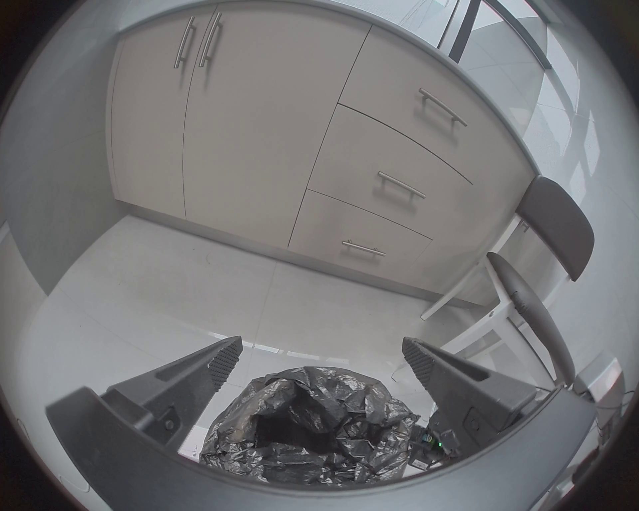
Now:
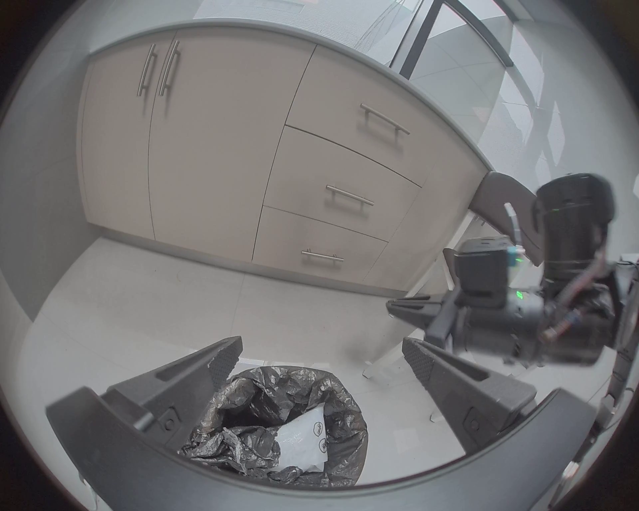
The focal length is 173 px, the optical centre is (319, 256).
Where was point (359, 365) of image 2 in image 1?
[389, 368]
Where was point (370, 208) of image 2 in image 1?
[419, 201]
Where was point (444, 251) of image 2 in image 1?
[489, 254]
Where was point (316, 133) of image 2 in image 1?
[371, 115]
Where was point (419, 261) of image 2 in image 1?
[459, 264]
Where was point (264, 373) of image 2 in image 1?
[308, 373]
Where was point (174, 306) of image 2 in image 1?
[202, 289]
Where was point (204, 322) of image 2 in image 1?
[233, 308]
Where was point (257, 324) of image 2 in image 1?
[288, 314]
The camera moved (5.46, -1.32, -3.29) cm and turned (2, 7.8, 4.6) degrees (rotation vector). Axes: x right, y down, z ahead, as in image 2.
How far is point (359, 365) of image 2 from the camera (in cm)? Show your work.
In image 1: (389, 368)
Lens distortion: too large to triangulate
Estimated depth ≈ 54.0 cm
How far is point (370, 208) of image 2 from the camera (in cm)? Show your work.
In image 1: (419, 201)
Lens distortion: too large to triangulate
Estimated depth ≈ 51.9 cm
